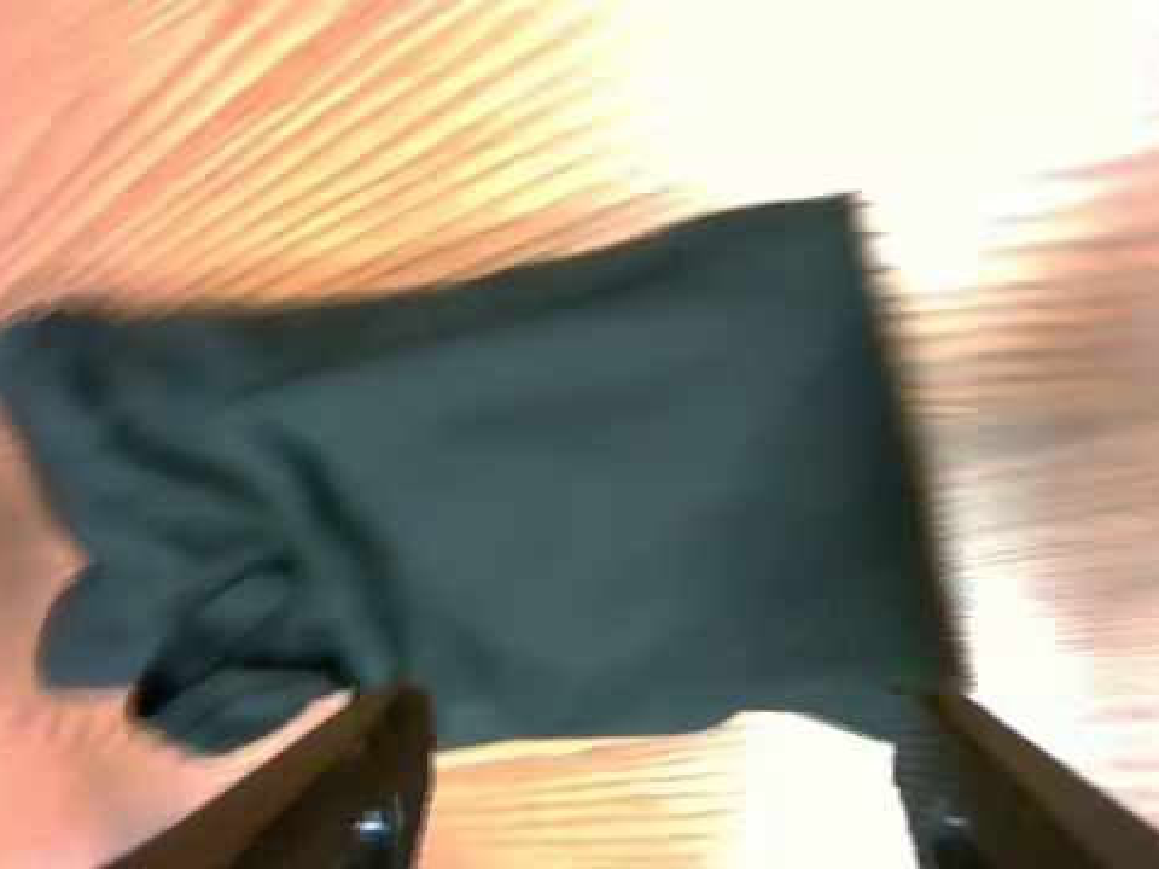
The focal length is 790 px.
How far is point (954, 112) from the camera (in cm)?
19.9
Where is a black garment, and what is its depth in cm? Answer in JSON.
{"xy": [520, 491], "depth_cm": 25.7}
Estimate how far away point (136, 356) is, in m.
0.293
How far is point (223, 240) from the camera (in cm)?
30.5
